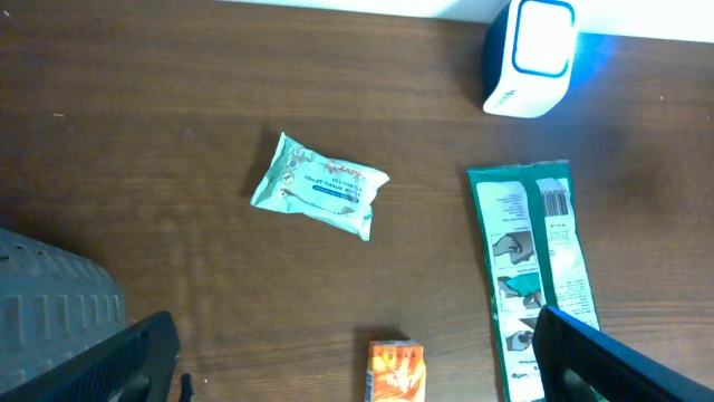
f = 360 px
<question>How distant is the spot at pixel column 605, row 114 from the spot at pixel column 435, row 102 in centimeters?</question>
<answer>around 26 cm</answer>
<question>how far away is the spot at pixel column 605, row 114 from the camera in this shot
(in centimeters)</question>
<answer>around 51 cm</answer>
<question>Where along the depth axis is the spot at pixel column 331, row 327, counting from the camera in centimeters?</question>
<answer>around 38 cm</answer>
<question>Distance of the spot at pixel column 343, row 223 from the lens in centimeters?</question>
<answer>around 38 cm</answer>
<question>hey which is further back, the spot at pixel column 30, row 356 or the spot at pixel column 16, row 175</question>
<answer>the spot at pixel column 16, row 175</answer>
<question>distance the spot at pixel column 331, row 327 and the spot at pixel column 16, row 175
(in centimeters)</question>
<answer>around 35 cm</answer>
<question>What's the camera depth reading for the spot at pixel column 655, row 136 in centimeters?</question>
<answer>around 52 cm</answer>
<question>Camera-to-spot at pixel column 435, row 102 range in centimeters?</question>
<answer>around 46 cm</answer>
